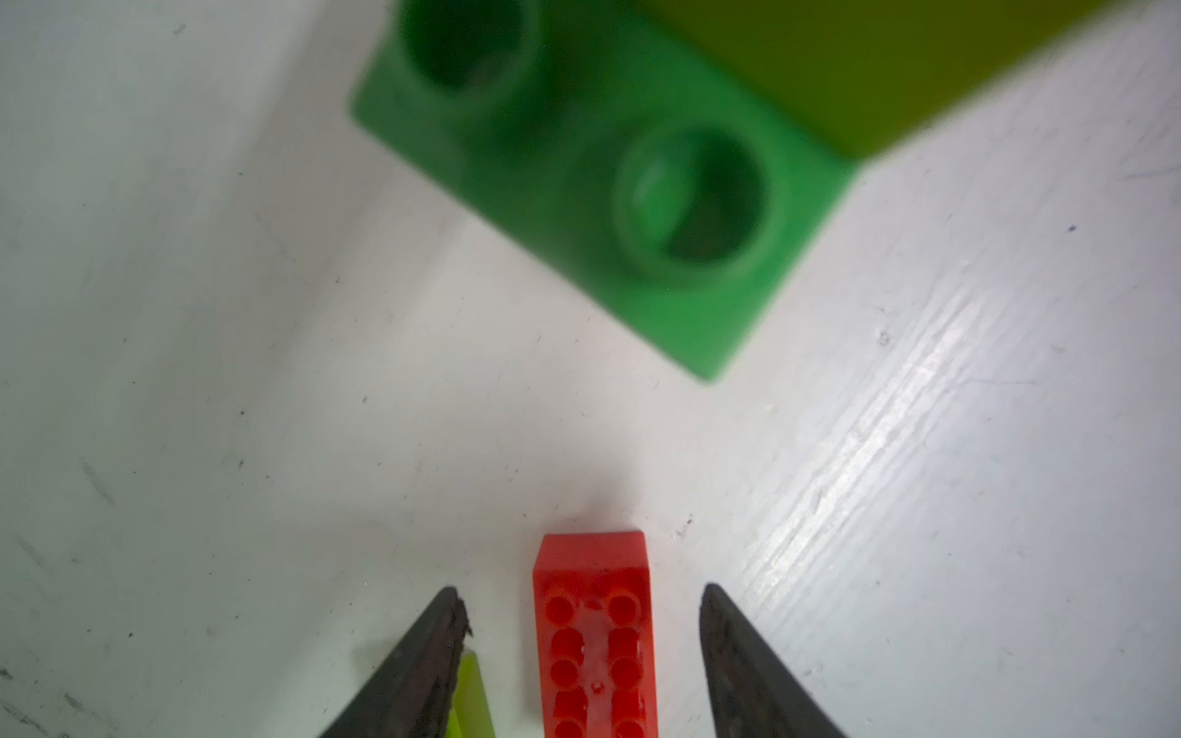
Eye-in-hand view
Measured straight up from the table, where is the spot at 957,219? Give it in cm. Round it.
Approx. 0cm
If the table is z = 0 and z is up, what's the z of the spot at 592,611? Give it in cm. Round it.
Approx. 2cm
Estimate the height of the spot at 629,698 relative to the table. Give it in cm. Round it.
Approx. 2cm
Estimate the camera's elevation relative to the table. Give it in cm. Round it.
Approx. 12cm
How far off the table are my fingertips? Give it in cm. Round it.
Approx. 3cm
